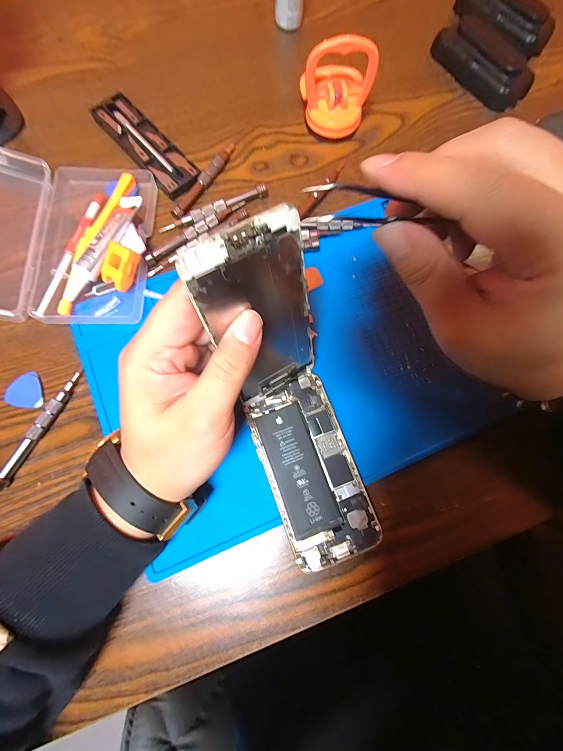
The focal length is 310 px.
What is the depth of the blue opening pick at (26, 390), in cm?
25.0
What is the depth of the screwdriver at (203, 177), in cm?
29.4
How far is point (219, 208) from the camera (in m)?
0.283
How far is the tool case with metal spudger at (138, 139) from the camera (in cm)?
30.2
